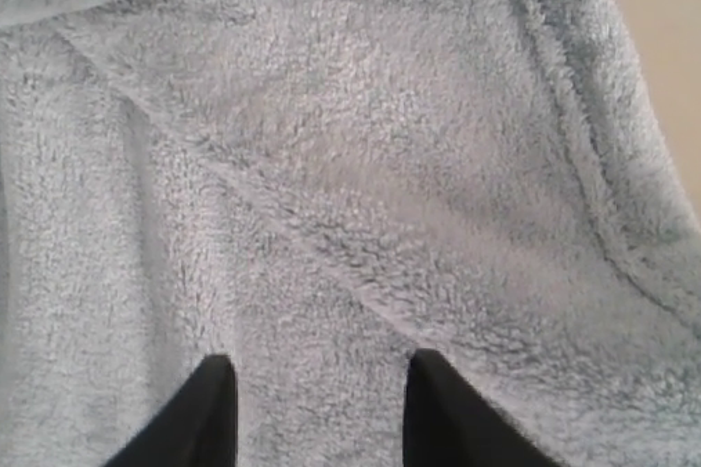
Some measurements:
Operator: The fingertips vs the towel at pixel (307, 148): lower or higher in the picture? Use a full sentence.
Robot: The fingertips are lower in the picture.
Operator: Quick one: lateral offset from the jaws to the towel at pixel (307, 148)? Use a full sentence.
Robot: The lateral move that lines the hand up with the towel is 0.1 in to the left.
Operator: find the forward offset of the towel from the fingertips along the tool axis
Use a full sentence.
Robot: Moving straight along its axis, the tool tip reaches the level of the towel after 3.5 in.
